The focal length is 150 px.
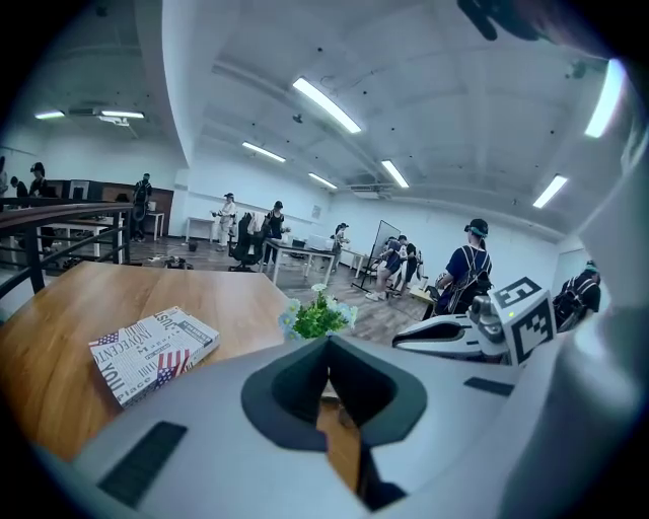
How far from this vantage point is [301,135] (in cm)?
306.0

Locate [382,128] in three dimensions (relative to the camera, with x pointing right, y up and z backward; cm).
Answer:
(116.3, 263.1, -238.8)

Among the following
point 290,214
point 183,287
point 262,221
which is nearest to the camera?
point 183,287

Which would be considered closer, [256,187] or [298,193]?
[256,187]

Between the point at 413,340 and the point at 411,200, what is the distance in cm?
494.0

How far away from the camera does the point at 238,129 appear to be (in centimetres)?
277.7

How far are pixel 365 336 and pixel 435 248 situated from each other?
3421mm

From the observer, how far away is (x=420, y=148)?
2.56m

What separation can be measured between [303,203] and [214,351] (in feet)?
17.87

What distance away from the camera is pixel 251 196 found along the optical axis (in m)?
4.25

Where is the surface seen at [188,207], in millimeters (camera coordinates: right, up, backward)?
(-3752, 1454, -3279)

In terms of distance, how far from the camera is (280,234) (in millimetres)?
2583

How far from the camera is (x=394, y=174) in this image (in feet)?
9.30

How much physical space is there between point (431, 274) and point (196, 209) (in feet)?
22.10

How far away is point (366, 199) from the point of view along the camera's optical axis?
504.7 centimetres

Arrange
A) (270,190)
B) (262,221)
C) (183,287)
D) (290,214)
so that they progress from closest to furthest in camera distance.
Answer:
(183,287) < (262,221) < (270,190) < (290,214)

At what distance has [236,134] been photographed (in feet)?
9.73

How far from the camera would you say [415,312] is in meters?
2.71

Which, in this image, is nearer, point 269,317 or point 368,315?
point 269,317

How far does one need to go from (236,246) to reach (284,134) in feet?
9.97

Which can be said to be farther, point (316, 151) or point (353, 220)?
point (353, 220)

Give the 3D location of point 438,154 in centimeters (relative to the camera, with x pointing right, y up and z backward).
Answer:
(247.8, 229.4, -247.8)

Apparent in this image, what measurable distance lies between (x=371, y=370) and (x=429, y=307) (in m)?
1.90
